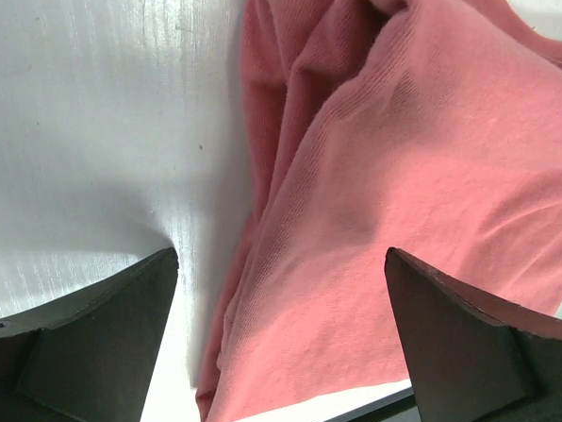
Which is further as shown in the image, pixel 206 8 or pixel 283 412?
pixel 283 412

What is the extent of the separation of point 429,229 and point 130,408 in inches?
5.78

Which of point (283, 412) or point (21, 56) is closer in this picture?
point (21, 56)

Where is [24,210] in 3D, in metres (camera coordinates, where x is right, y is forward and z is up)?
(-0.083, 0.118, 0.000)

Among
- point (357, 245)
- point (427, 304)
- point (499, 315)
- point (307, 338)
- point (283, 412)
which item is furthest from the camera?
point (283, 412)

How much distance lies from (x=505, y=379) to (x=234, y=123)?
10.7 centimetres

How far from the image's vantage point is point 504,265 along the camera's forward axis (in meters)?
0.22

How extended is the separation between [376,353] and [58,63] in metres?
0.21

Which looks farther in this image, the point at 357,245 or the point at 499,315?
the point at 357,245

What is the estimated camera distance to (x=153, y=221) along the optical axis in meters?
0.14

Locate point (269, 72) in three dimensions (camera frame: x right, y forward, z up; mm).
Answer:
(-4, 122, 46)

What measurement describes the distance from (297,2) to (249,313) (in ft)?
0.37

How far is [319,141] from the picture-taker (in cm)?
10.9

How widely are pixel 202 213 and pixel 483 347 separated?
105mm

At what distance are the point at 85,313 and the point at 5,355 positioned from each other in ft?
0.08

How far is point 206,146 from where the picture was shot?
0.13m

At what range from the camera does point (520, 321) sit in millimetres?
74

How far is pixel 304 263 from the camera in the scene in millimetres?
150

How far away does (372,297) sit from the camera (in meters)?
0.19

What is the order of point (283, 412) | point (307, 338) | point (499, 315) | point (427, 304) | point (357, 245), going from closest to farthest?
point (499, 315) < point (427, 304) < point (357, 245) < point (307, 338) < point (283, 412)

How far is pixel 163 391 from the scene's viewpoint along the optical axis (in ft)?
0.63

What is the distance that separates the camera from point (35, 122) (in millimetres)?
106

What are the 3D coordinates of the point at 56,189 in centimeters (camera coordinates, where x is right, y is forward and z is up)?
(-7.3, 11.9, 0.7)
